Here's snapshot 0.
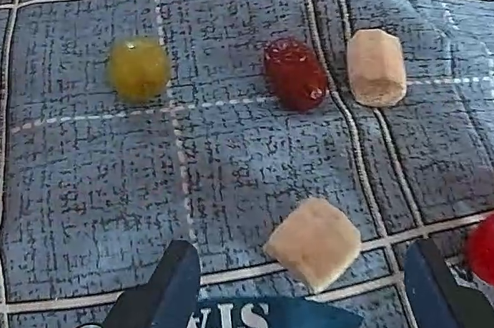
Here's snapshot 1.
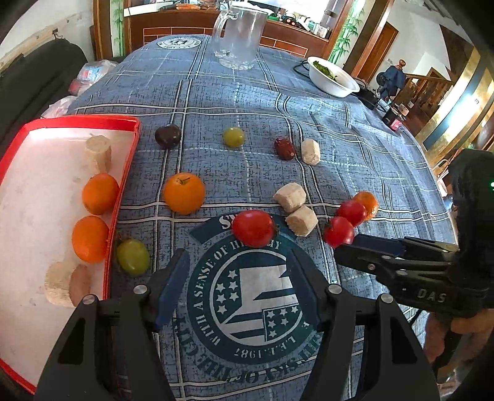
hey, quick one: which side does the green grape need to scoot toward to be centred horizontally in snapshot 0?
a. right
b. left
a. right

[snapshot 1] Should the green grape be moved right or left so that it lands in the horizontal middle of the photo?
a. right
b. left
a. right

